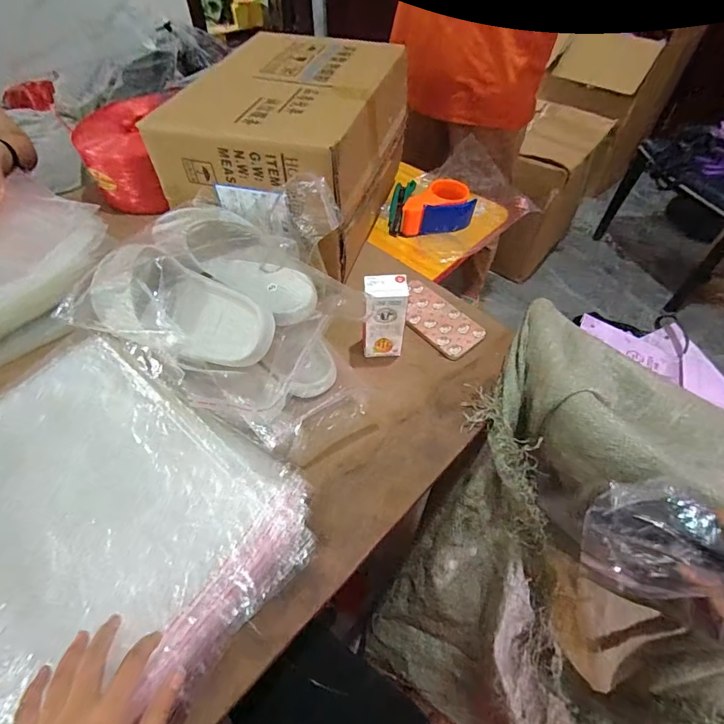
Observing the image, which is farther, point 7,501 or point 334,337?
point 334,337

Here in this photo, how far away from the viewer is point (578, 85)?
1600 millimetres

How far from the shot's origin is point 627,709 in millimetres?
582

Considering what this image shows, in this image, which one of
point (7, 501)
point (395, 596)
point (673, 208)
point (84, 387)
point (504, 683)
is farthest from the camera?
point (673, 208)

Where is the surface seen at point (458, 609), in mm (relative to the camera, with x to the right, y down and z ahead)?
(152, 390, 653)

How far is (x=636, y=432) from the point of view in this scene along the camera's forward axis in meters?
0.450

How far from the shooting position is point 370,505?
49.5 cm

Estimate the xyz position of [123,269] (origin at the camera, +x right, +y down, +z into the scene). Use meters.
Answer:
(-0.267, -0.103, 0.464)

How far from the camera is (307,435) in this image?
539 mm

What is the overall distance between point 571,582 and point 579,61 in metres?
1.761

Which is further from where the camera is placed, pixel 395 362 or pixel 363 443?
pixel 395 362

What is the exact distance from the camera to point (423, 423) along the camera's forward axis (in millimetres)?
558

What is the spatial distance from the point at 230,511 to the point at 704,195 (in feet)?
5.191

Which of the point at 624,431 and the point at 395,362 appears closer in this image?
the point at 624,431

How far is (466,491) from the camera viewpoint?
1.995 feet

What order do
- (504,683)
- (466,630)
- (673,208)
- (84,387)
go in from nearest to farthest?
1. (84,387)
2. (504,683)
3. (466,630)
4. (673,208)

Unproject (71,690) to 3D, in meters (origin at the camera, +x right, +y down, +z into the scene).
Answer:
(-0.211, 0.239, 0.301)

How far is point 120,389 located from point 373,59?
0.627 metres

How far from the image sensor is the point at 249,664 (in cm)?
40.8

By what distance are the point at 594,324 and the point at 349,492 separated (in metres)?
0.558

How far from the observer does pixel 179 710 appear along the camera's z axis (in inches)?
15.04

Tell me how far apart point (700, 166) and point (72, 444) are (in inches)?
66.73

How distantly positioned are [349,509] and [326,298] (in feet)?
0.841
